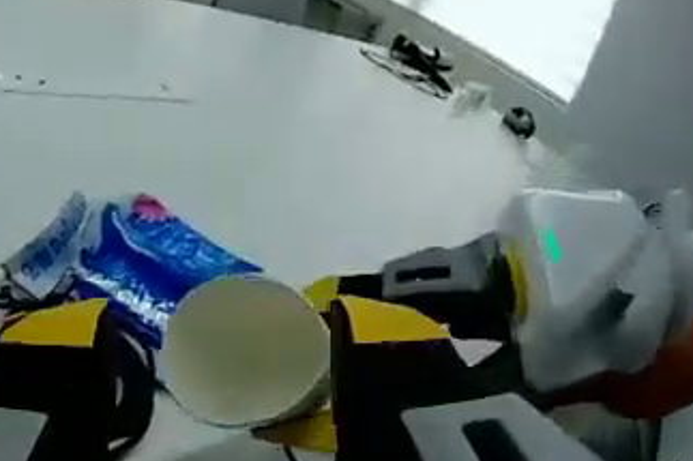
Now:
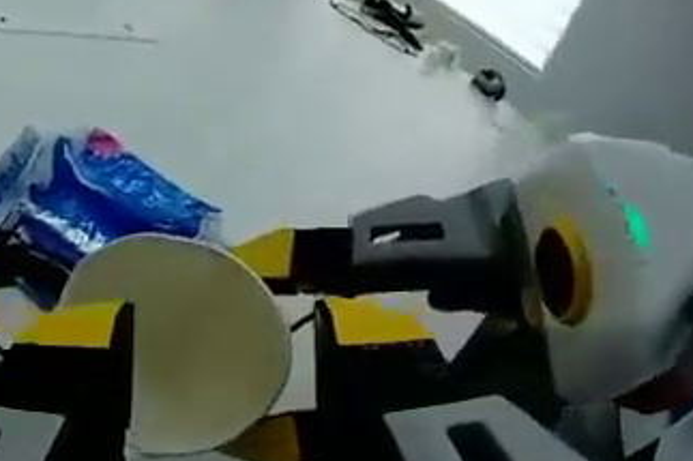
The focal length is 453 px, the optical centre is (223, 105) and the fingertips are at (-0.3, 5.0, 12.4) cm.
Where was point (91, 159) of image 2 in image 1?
[137, 223]
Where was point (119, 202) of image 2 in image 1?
[166, 264]
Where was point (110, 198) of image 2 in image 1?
[157, 260]
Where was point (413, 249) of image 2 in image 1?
[426, 286]
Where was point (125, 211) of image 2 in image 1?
[173, 272]
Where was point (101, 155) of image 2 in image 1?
[147, 219]
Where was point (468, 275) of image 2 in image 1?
[473, 308]
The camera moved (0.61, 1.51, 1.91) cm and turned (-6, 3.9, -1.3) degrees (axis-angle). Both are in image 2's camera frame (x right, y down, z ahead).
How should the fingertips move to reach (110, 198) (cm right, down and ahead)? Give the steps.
In image 1: (157, 260)
Lens distortion: small
Corrected for the turn = (157, 260) rotated by (6, -3.9, 1.3) degrees = (125, 208)
Disparity in x = 125 − 110 = 15 px
Pixels from centre = 125 − 223 = -98 px
Depth = (focal length × move right − pixels from centre × move ahead) / disparity = (453 × 0.61 − (-98) × 1.91) / 15 = (276.33 − (-187.18)) / 15 = 463.51 / 15 = 30.9 cm
Right of the camera ≈ -8.0 cm
Down from the camera ≈ 6.6 cm
Offset = (right, down, depth) − fingertips = (-8.0, 6.6, 30.9) − (-0.3, 5.0, 12.4) = (-7.7, 1.6, 18.5) cm
Is that point where the fingertips would close? no
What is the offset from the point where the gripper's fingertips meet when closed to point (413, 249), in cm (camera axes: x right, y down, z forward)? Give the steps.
In image 1: (426, 286)
Lens distortion: too large to triangulate
Depth ≈ 14.2 cm
Right of the camera ≈ 6.6 cm
Down from the camera ≈ 5.0 cm
Offset = (right, down, depth) − fingertips = (6.6, 5.0, 14.2) − (-0.3, 5.0, 12.4) = (6.9, 0.0, 1.8) cm
Is that point where the fingertips would close? no
